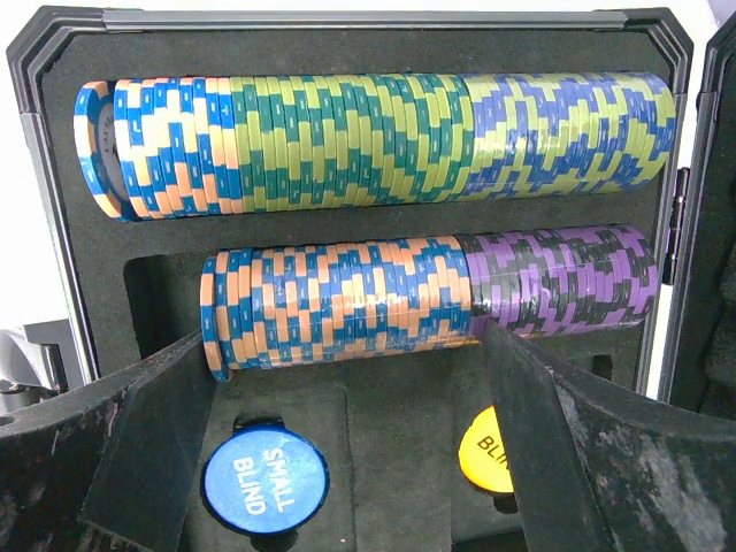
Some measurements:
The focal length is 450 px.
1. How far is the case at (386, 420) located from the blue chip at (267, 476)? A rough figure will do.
2 inches
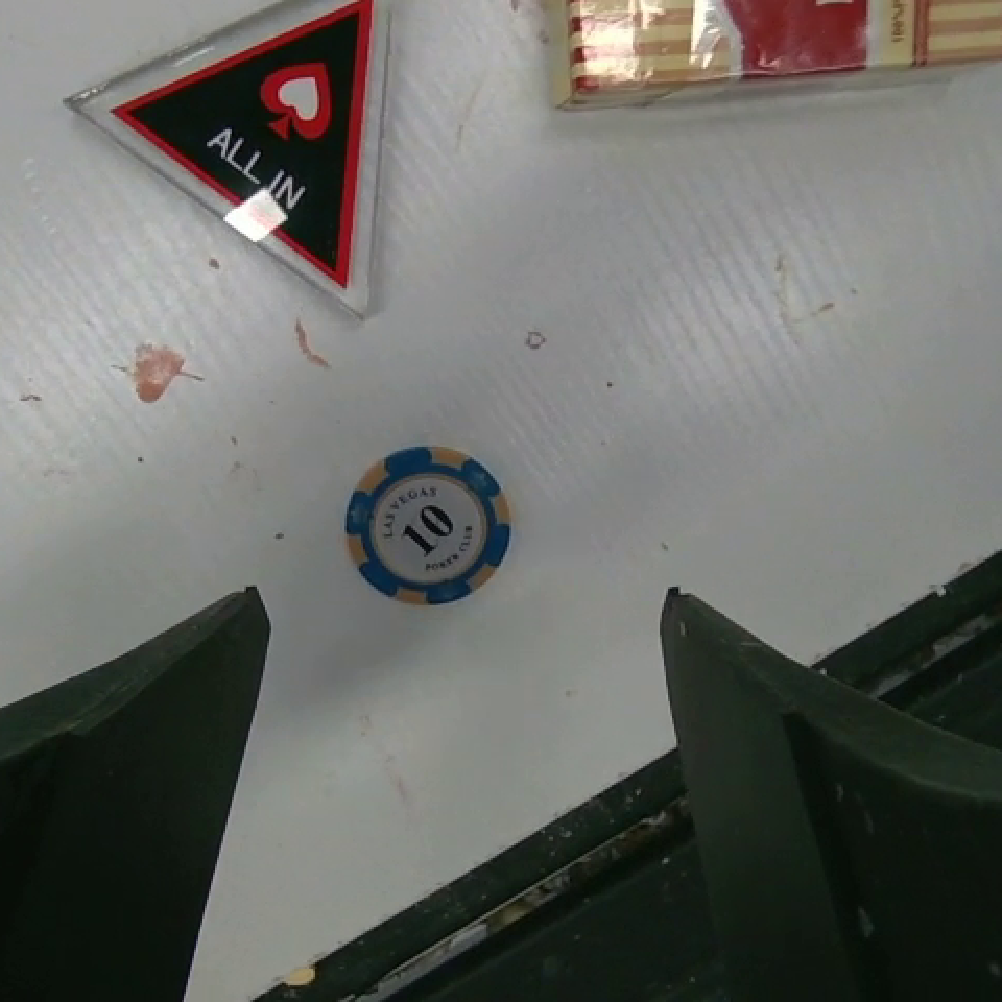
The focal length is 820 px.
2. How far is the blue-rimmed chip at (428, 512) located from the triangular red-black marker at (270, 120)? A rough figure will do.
4 inches
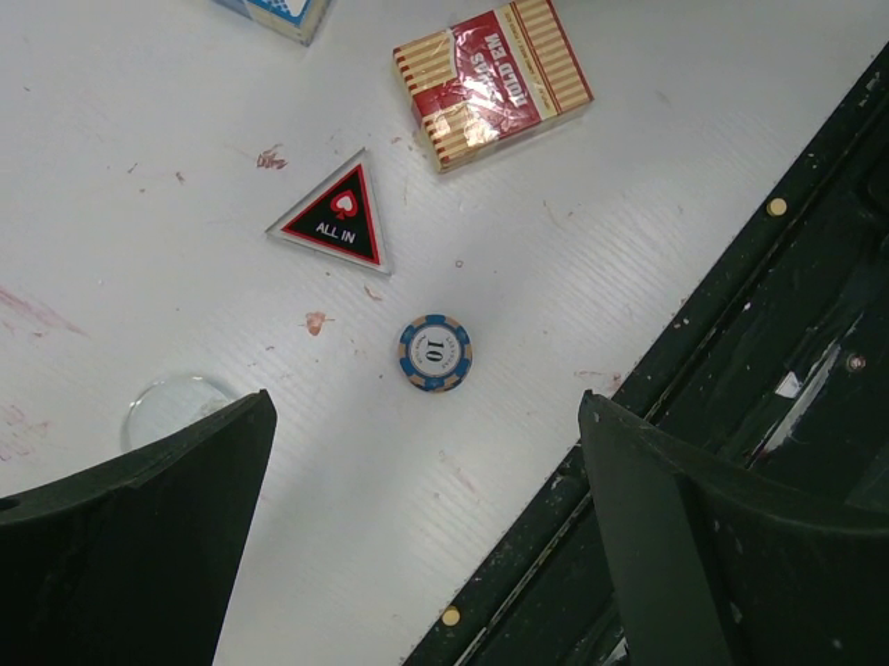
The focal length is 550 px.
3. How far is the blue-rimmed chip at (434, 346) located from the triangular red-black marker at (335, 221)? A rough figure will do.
3 inches
